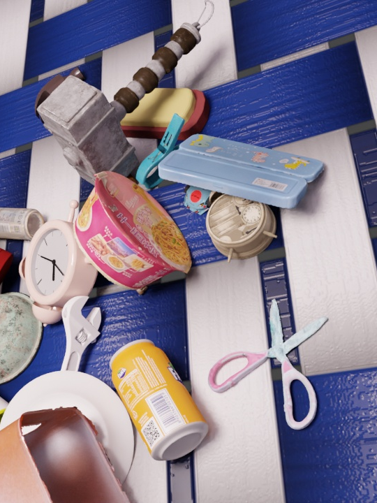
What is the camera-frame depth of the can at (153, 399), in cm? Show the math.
Edges: (126, 344), (187, 454)
Actual size parallel to the image plane ≈ 15.9 cm
Size in the image = √((187 - 126)² + (454 - 344)²) = 126 px
Focal length ≈ 640 px
Distance = focal length × actual size / size in the image = 640 × 15.9 / 126 = 80.8 cm
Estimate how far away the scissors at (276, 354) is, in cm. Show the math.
Edges: (212, 366), (315, 416)
Actual size parallel to the image plane ≈ 14.2 cm
Size in the image = √((315 - 212)² + (416 - 366)²) = 114 px
Distance = focal length × actual size / size in the image = 640 × 14.2 / 114 = 79.7 cm
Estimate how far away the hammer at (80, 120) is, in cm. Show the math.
Edges: (58, 75), (125, 177)
Actual size parallel to the image plane ≈ 21.4 cm
Size in the image = √((125 - 58)² + (177 - 75)²) = 122 px
Distance = focal length × actual size / size in the image = 640 × 21.4 / 122 = 112.3 cm
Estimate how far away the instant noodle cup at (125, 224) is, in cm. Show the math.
Edges: (106, 171), (185, 273)
Actual size parallel to the image plane ≈ 18.2 cm
Size in the image = √((185 - 106)² + (273 - 171)²) = 129 px
Distance = focal length × actual size / size in the image = 640 × 18.2 / 129 = 90.3 cm
